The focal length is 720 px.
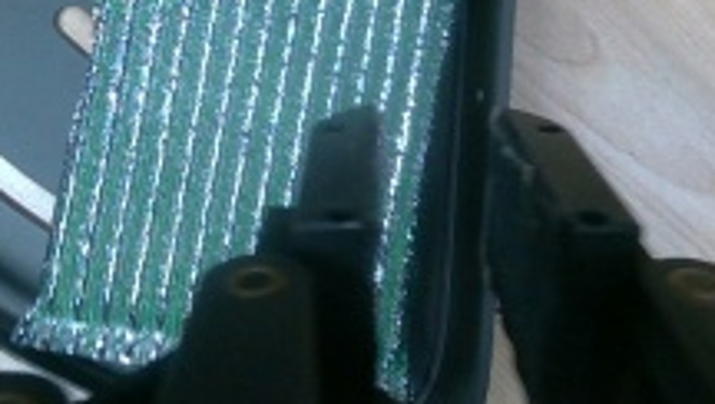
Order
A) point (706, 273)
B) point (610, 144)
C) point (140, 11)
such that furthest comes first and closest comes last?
point (610, 144), point (140, 11), point (706, 273)

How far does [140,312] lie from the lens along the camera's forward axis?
0.174 m

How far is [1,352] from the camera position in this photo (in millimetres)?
173

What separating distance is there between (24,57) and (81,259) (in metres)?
0.053

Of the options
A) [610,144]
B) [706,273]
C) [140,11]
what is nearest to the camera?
[706,273]

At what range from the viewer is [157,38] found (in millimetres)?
167

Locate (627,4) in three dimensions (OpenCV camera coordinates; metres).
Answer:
(0.074, -0.054, 0.192)

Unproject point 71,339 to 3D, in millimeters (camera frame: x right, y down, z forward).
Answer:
(-68, 32, 174)

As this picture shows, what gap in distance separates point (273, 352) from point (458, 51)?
0.395ft

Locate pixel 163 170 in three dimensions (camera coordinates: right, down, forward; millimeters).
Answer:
(-46, -8, 171)

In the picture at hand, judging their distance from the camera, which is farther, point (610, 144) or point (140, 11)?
point (610, 144)

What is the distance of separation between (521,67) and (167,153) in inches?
3.72

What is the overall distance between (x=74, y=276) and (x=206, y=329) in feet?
0.392

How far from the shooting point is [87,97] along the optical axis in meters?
0.170

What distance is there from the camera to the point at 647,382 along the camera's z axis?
0.071 meters

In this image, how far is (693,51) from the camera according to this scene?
0.640 ft

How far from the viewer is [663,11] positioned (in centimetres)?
19.3

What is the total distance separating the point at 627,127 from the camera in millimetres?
195

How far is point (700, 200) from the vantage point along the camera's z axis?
0.199 m

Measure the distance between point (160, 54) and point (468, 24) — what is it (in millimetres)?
74

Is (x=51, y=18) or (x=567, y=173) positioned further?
(x=51, y=18)

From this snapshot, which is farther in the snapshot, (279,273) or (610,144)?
(610,144)
